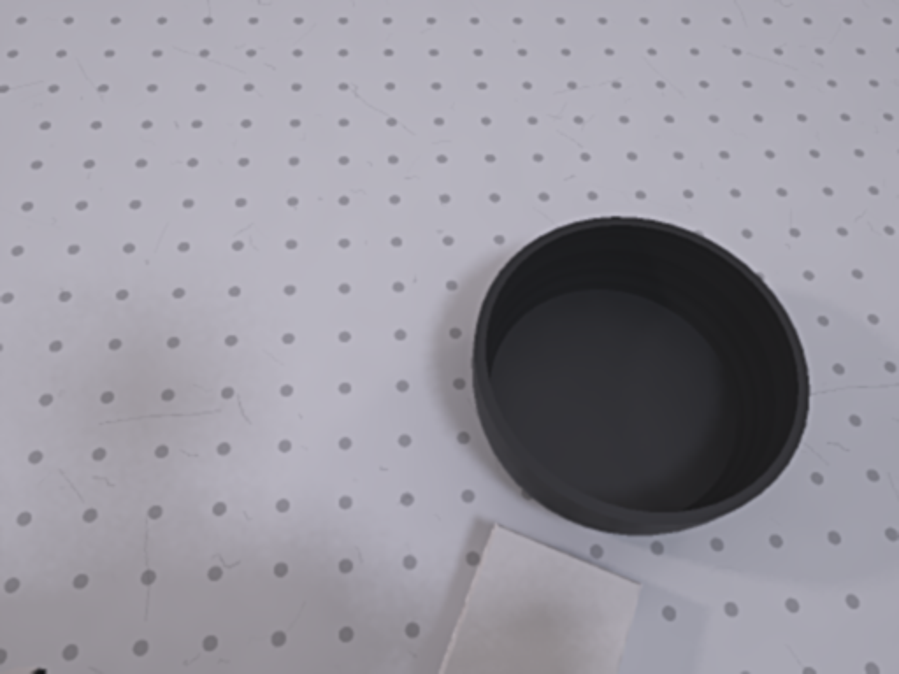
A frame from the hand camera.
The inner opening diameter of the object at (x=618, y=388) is 7.9 centimeters.
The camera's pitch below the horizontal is 64°.
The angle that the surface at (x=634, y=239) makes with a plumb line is 2°.
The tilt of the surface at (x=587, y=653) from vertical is 90°.
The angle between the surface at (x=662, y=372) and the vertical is 90°.
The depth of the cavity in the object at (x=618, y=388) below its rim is 2.9 centimeters.
